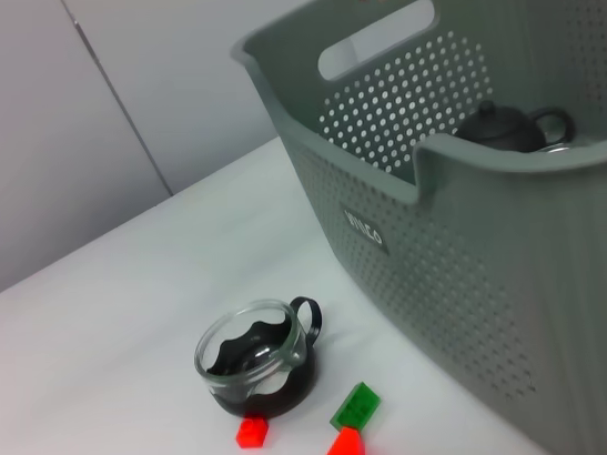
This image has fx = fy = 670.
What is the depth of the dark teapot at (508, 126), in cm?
56.2
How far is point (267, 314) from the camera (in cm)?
47.7
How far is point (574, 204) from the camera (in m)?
0.222
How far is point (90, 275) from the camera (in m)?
0.712
